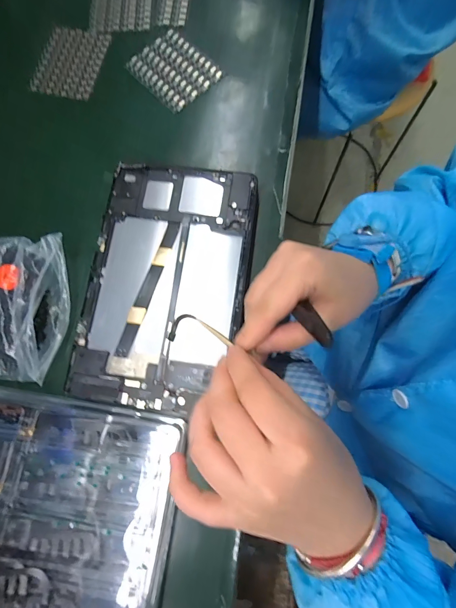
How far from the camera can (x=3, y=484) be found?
0.269m

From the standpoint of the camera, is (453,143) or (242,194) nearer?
(242,194)

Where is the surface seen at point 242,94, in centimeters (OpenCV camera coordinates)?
(1.7, -24.9, 38.1)

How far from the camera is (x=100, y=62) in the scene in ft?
1.297

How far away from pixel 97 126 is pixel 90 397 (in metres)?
0.306

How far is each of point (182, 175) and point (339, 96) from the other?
463 millimetres

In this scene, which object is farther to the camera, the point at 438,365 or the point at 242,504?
the point at 438,365

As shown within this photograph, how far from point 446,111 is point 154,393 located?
159.3cm

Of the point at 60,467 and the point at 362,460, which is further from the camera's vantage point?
the point at 362,460

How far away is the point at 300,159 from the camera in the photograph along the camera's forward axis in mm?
1056

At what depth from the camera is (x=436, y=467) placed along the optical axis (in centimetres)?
25.2

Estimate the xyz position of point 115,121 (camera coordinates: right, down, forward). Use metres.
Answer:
(-0.131, -0.211, 0.371)

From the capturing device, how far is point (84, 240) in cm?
35.0

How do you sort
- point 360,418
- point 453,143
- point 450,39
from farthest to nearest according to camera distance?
1. point 453,143
2. point 450,39
3. point 360,418

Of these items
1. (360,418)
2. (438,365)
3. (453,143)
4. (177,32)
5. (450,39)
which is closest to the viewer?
(438,365)

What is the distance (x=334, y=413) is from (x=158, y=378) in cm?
25.8

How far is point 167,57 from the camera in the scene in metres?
0.396

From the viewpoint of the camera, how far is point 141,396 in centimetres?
28.5

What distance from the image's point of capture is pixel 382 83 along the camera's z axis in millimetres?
595

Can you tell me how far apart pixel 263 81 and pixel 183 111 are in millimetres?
102

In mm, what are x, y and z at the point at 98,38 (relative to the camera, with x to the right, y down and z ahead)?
(-164, -335, 404)

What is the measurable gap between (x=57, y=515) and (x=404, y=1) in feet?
2.501

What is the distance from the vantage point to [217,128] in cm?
37.7
